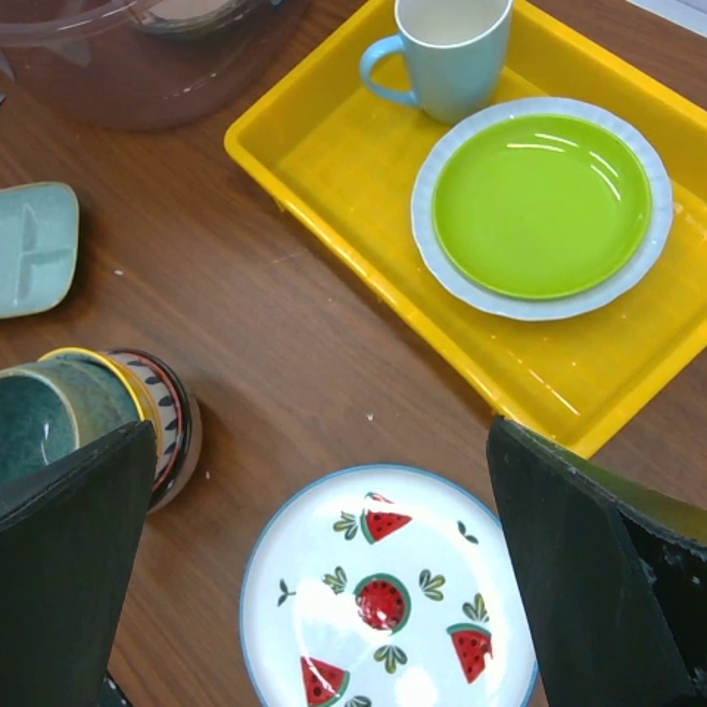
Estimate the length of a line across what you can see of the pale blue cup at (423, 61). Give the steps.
Physical span ~ 10.6 cm
Edge pixels: (361, 61), (503, 61)
Apparent span = 503 - 361 = 142 px
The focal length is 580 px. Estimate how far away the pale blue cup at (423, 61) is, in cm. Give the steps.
Distance from the camera = focal length * physical span / apparent span = 580 * 10.6 / 142 = 43.3 cm
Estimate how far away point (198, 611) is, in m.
0.44
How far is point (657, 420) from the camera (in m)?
0.41
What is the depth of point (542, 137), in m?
0.44
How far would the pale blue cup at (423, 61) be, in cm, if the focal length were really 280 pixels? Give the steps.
Distance from the camera = focal length * physical span / apparent span = 280 * 10.6 / 142 = 20.9 cm
